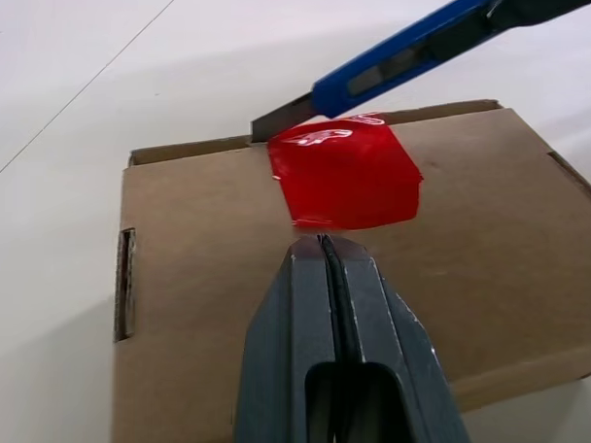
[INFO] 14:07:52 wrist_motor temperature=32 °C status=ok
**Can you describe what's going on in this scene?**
A brown cardboard box lies on a pale surface with a piece of glossy red tape stuck near its far edge. A blue-handled cutter reaches in from the upper right, with its blade at the edge of the tape. Dark gripper fingers point toward the box from the bottom of the view.

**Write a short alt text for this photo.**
A blue utility knife rests its blade at the edge of a cardboard box beside a shiny red patch of tape.

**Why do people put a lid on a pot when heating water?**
A lid keeps heat and steam in, so the water boils sooner.

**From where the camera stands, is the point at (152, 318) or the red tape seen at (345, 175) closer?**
It's the point at (152, 318).

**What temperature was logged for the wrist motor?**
The wrist motor temperature was logged as 32 °C.

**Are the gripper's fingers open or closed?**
Closed, or very nearly so.

